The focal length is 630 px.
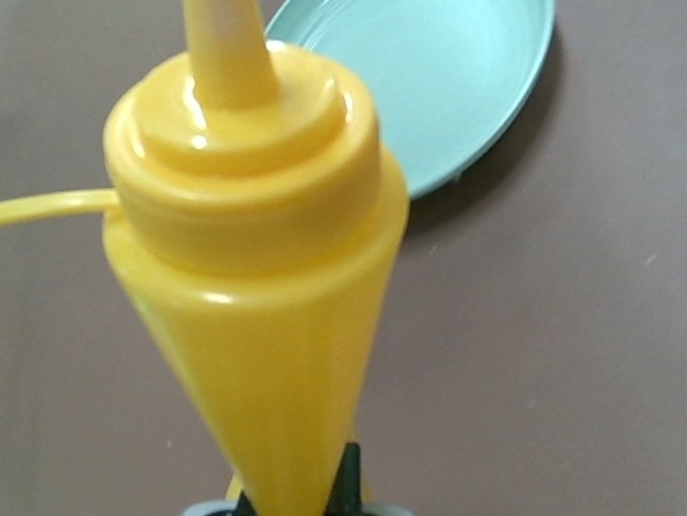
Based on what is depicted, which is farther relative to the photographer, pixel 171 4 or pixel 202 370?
pixel 171 4

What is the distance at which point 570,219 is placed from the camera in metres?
0.29

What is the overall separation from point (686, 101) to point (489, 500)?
7.86 inches

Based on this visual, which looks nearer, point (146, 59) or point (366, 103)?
point (366, 103)

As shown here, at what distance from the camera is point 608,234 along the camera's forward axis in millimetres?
280

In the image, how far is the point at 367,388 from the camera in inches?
12.35

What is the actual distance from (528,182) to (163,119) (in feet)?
0.87

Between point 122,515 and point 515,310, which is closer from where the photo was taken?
point 515,310

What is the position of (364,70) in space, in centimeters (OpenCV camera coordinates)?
(1.3, -11.6, 38.6)

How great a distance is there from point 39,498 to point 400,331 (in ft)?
0.89

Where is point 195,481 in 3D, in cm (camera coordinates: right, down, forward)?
(-8.1, 12.3, 34.8)

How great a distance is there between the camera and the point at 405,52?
375 mm

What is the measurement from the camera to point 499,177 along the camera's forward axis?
31.8 centimetres

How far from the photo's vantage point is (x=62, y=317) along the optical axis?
0.46 metres

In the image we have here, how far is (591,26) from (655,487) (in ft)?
0.74

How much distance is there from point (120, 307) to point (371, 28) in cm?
25.0

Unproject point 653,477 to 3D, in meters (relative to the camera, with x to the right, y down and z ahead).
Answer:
(0.119, 0.084, 0.237)

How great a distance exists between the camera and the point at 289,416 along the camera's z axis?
8.8 cm

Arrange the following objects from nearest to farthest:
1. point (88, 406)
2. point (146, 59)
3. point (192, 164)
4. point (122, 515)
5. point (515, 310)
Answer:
point (192, 164) → point (515, 310) → point (122, 515) → point (88, 406) → point (146, 59)

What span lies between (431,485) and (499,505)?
3.2 cm

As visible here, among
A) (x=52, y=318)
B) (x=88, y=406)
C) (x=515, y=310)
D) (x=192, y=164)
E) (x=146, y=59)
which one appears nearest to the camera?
(x=192, y=164)

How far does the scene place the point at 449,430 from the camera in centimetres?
28.5

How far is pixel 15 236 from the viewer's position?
1.758ft
